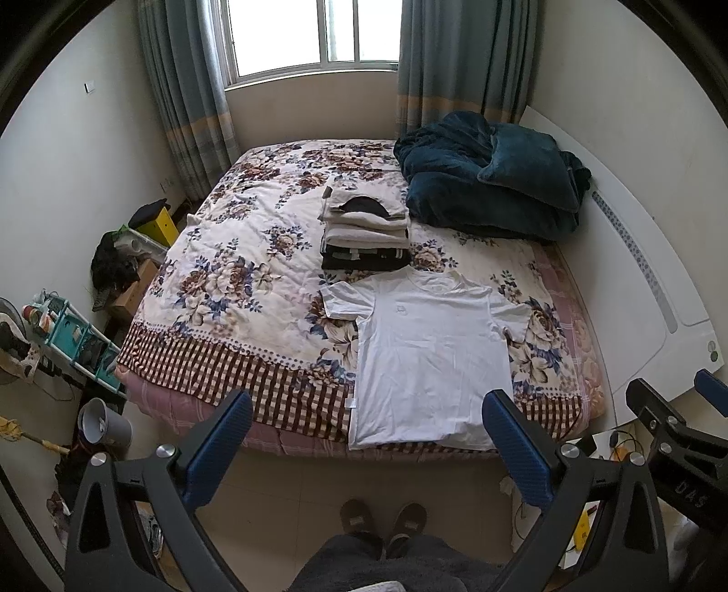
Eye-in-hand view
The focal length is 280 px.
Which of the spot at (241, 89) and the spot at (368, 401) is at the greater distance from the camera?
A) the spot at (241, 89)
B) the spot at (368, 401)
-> A
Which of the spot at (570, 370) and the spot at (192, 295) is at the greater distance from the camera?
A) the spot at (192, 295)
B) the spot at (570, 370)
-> A
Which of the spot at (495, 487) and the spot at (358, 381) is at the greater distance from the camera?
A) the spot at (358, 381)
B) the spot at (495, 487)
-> B
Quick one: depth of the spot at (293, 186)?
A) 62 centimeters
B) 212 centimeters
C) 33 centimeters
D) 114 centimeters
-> D
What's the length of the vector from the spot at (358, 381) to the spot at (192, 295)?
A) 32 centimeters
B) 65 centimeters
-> B
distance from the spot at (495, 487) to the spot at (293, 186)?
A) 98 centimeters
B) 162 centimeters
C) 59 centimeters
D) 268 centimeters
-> B
